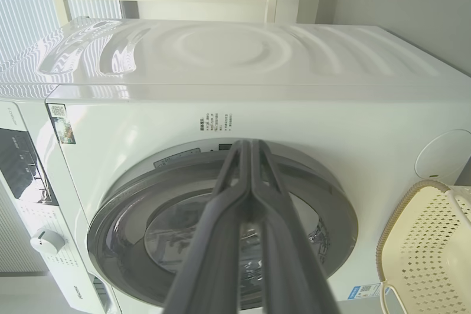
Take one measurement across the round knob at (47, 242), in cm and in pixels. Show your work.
Actual size ≈ 5.2 cm
Edge pixels: (35, 234), (59, 250)
Size in the image = √((59 - 35)² + (250 - 234)²) = 29 px
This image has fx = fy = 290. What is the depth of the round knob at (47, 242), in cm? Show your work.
Depth = focal length × actual size / size in the image = 290 × 5.2 / 29 = 52.0 cm
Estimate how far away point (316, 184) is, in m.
0.443
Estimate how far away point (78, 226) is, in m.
0.519
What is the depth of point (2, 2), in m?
1.250
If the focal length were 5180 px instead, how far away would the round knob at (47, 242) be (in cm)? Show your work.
Depth = focal length × actual size / size in the image = 5180 × 5.2 / 29 = 928.8 cm
